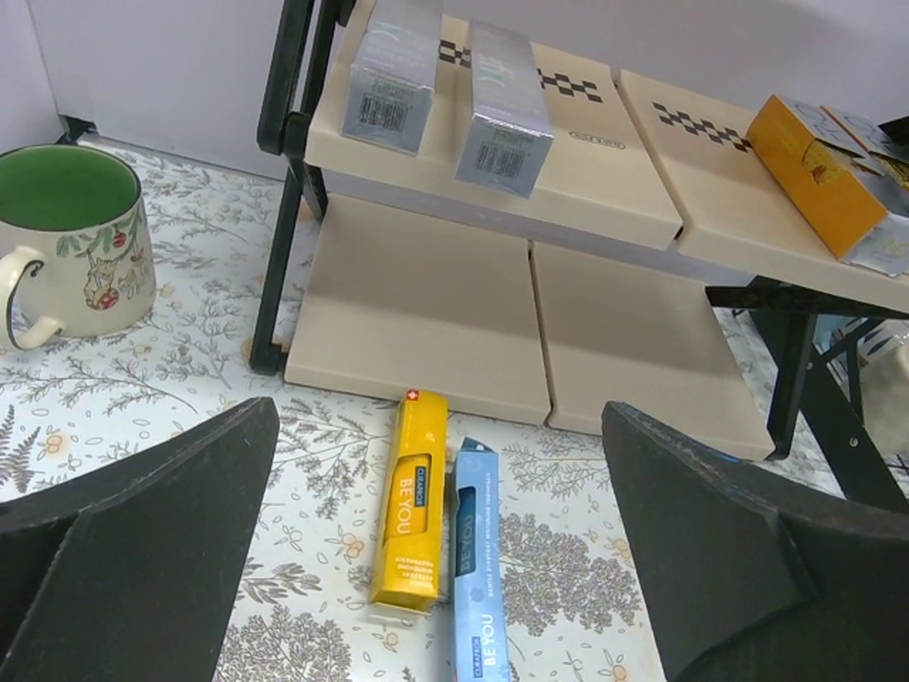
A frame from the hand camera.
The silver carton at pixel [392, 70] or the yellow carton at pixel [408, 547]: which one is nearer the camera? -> the silver carton
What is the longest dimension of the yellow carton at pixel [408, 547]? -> ~0.160 metres
